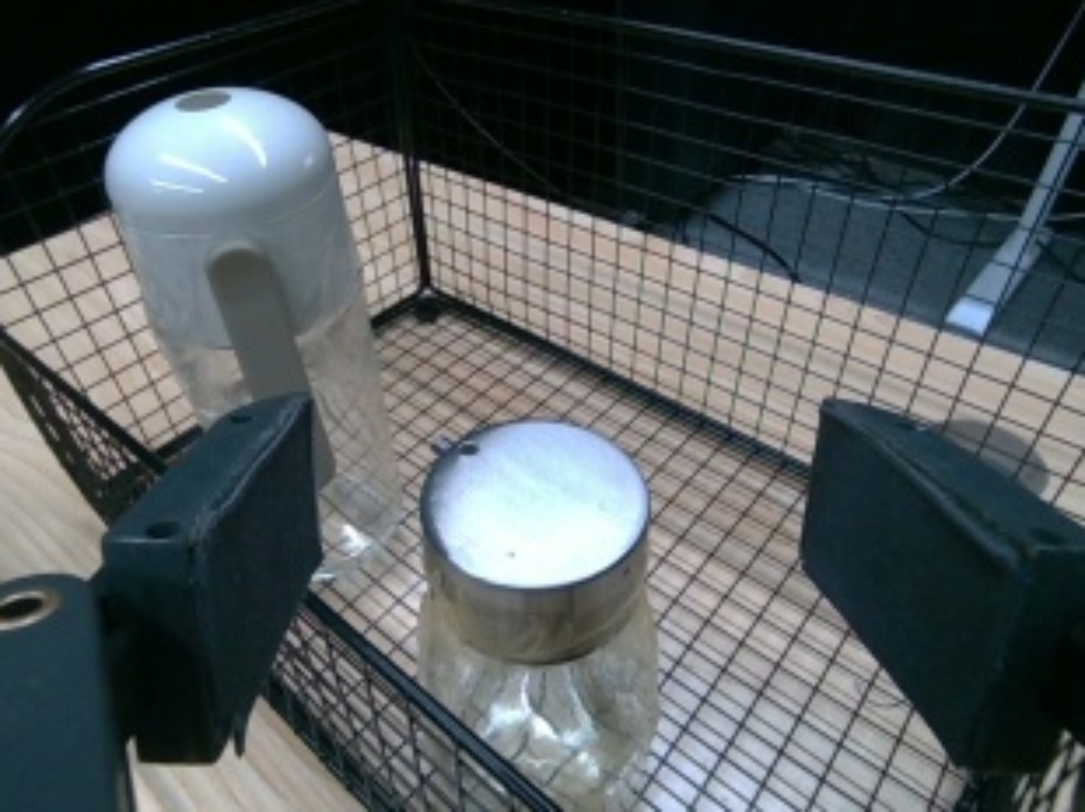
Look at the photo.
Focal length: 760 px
<question>Looking at this image, is the silver lid placed to the right or the left of the jar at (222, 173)?</question>
<answer>Right.</answer>
<question>Is the silver lid narrow enough for a parallel gripper with a 0.7 inches stroke? Write 1 for yes and 0 for no.</question>
<answer>0</answer>
<question>Please state whether the silver lid is down or up from the basket at (593, 285) in the image frame.</question>
<answer>Down.</answer>
<question>Determine whether the jar is down or up from the silver lid in the image.</question>
<answer>Up.</answer>
<question>State whether the basket at (593, 285) lies to the right or left of the jar as seen in the image.</question>
<answer>Right.</answer>
<question>Would carrying the jar to the basket at (593, 285) move it farther from the camera or closer to the camera?</question>
<answer>Farther.</answer>
